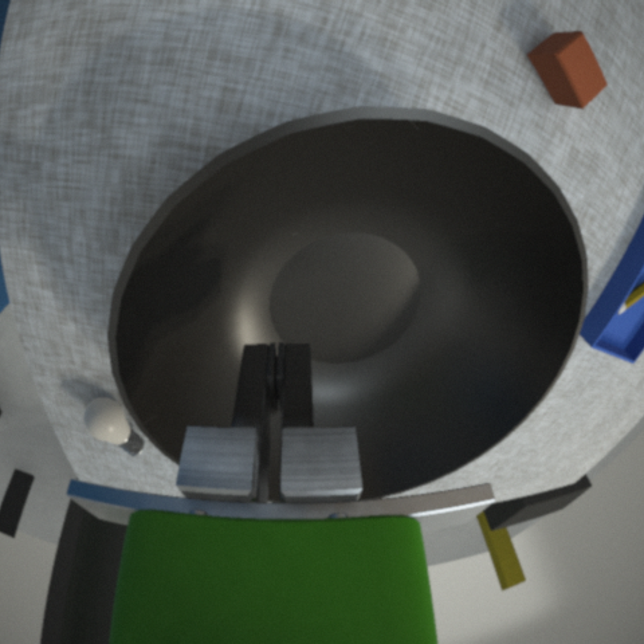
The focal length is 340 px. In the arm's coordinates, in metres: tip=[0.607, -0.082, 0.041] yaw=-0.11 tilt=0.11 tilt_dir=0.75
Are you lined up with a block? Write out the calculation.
Block: pixel (568, 69)
Going straight down, the gripper lands at: (277, 296)
Gap right in the picture: about 0.128 m
Gap up in the picture: about 0.126 m
Picture right, in the arm's axes = (cos(yaw), sin(yaw)) = (cos(-0.11), sin(-0.11)) = (0.994, -0.110)
Picture up, in the arm's axes = (-sin(yaw), cos(yaw)) = (0.110, 0.994)
Move = gap right * picture right + gap up * picture up = 0.128 * (0.994, -0.110) + 0.126 * (0.110, 0.994) = (0.141, 0.111) m
New position = tip + move = (0.607, -0.082) + (0.141, 0.111) = (0.748, 0.029) m
Length of the move = sqrt(0.141^2 + 0.111^2) = 0.179 m
Lined up (within 0.02 m)? 0.179 >= 0.02, so no
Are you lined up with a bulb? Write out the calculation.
Bulb: pixel (112, 425)
Going straight down, the gripper lands at: (277, 296)
Gap right in the picture: about -0.114 m
Gap up in the picture: about -0.076 m
Picture right, in the arm's axes = (cos(yaw), sin(yaw)) = (cos(-0.11), sin(-0.11)) = (0.994, -0.110)
Picture up, in the arm's axes = (-sin(yaw), cos(yaw)) = (0.110, 0.994)
Move = gap right * picture right + gap up * picture up = -0.114 * (0.994, -0.110) + (-0.076) * (0.110, 0.994) = (-0.122, -0.063) m
New position = tip + move = (0.607, -0.082) + (-0.122, -0.063) = (0.485, -0.145) m
Length of the move = sqrt((-0.122)^2 + (-0.063)^2) = 0.137 m
Lined up (within 0.02 m)? 0.137 >= 0.02, so no
